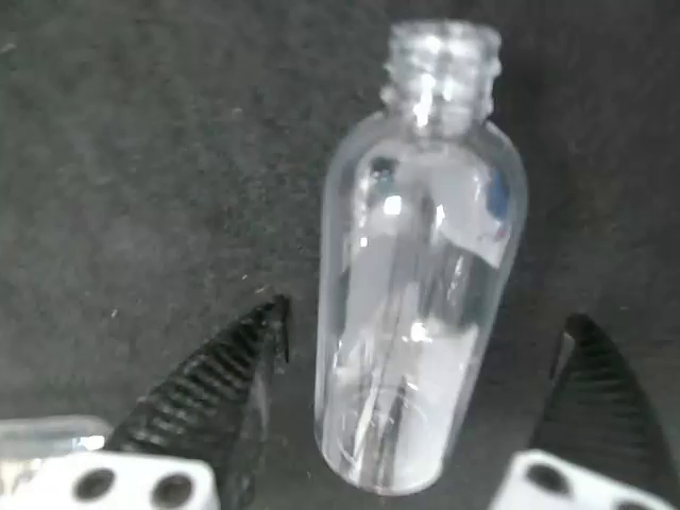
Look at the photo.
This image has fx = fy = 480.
What depth would a depth sensor at the camera report for the spot at pixel 305,158?
12.2 cm

How far is the spot at pixel 664,207 from me, looking through this camera?
11.8 cm

Is it the case that the spot at pixel 604,430 is closer to the camera than the spot at pixel 232,368?
Yes

